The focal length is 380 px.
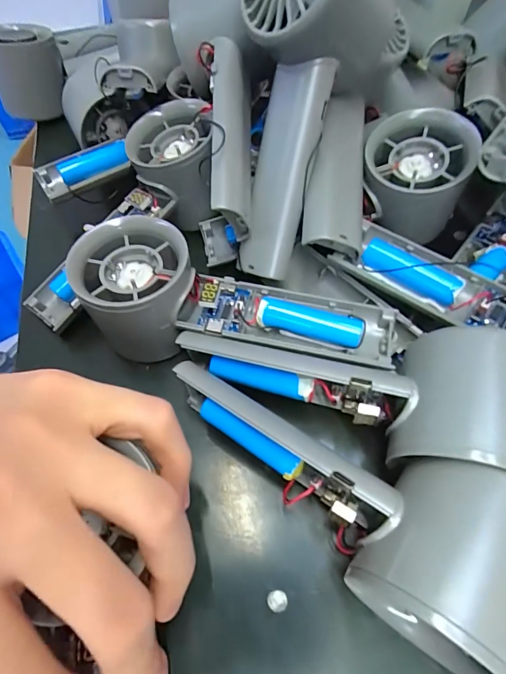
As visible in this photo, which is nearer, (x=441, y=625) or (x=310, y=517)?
(x=441, y=625)

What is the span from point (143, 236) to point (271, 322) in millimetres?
80

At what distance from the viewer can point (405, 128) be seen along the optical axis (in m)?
0.225

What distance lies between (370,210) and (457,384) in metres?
0.117

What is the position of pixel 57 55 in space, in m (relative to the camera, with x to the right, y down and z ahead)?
(-0.165, -0.236, 0.325)

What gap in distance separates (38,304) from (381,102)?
0.252m

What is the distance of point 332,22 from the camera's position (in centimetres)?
17.4

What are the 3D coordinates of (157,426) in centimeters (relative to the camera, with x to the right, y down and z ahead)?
(-3.1, 2.9, 12.1)

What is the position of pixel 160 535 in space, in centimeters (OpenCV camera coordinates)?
(-2.6, 5.5, 10.3)

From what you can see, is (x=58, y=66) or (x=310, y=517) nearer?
(x=310, y=517)

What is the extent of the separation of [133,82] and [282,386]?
0.195m

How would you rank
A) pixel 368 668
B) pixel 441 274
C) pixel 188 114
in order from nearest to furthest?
pixel 368 668 → pixel 441 274 → pixel 188 114

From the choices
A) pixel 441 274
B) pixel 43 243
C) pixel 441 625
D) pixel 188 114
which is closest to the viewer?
pixel 441 625

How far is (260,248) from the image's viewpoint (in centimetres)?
21.5

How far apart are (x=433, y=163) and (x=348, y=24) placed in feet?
0.276

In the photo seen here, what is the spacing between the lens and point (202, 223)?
25.0 centimetres

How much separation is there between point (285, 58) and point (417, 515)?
8.30 inches

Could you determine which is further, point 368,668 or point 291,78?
point 291,78

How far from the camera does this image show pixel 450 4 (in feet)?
0.965

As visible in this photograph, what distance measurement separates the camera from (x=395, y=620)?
0.474ft

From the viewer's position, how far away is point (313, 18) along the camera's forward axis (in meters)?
0.172

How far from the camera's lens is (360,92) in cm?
22.3

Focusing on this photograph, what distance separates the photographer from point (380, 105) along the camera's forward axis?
261 mm
